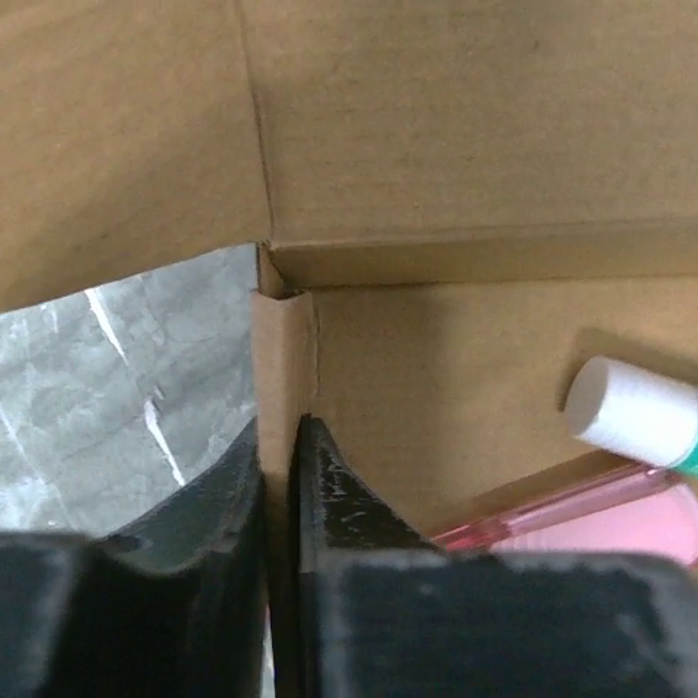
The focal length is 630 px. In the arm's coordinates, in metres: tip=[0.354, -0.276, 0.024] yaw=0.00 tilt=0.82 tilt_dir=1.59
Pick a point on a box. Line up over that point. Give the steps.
Box: at (538, 185)
Where the gripper would land: (294, 419)
Gap right in the picture ≈ 0.044 m
Gap up in the picture ≈ 0.048 m
Picture right, in the arm's axes = (cos(yaw), sin(yaw)) = (cos(0.00), sin(0.00)) = (1.000, 0.000)
Picture up, in the arm's axes = (-sin(yaw), cos(yaw)) = (0.000, 1.000)
Move = gap right * picture right + gap up * picture up = 0.044 * (1.000, 0.000) + 0.048 * (0.000, 1.000) = (0.044, 0.048) m
Target = tip + move = (0.354, -0.276) + (0.044, 0.048) = (0.398, -0.228) m
Length of the move = sqrt(0.044^2 + 0.048^2) = 0.065 m
Lined up before the move (within 0.02 m)? 0.065 >= 0.02, so no
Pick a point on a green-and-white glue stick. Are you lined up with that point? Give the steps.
Green-and-white glue stick: at (642, 415)
Where the gripper would land: (294, 419)
Gap right in the picture ≈ 0.077 m
Gap up in the picture ≈ 0.005 m
Picture right, in the arm's axes = (cos(yaw), sin(yaw)) = (cos(0.00), sin(0.00)) = (1.000, 0.000)
Picture up, in the arm's axes = (-sin(yaw), cos(yaw)) = (0.000, 1.000)
Move = gap right * picture right + gap up * picture up = 0.077 * (1.000, 0.000) + 0.005 * (0.000, 1.000) = (0.077, 0.005) m
Target = tip + move = (0.354, -0.276) + (0.077, 0.005) = (0.431, -0.271) m
Length of the move = sqrt(0.077^2 + 0.005^2) = 0.077 m
Lined up (within 0.02 m)? 0.077 >= 0.02, so no
